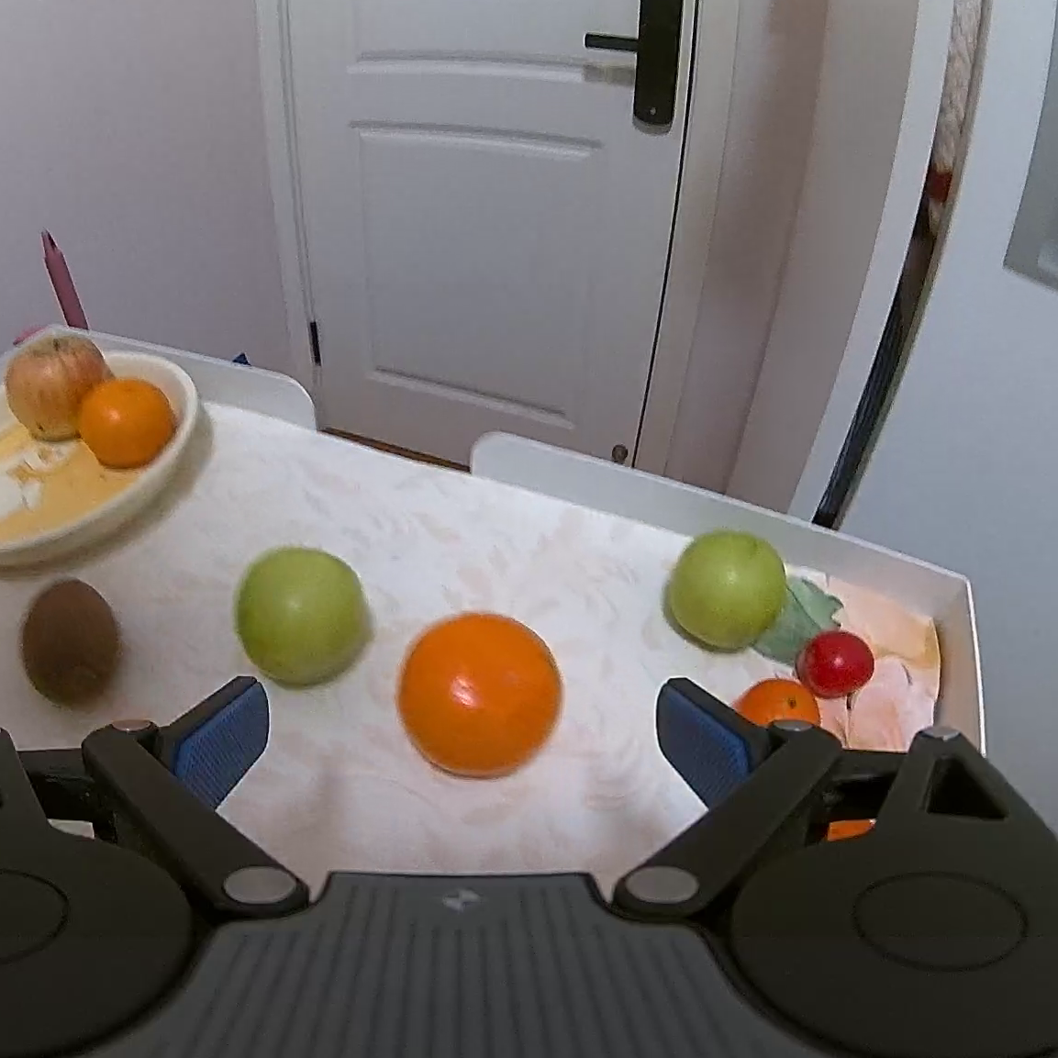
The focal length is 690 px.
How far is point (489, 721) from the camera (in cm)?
23.0
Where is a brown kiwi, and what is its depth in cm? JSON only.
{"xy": [72, 640], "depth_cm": 25.8}
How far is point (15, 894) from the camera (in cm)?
4.7
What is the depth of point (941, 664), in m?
0.270
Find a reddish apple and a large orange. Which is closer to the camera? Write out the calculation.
Reddish apple: pixel (53, 385), depth ≈ 36.8 cm
Large orange: pixel (480, 694), depth ≈ 23.3 cm
Comparison: 23.3 < 36.8
Answer: large orange
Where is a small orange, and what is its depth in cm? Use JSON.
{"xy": [776, 703], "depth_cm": 24.3}
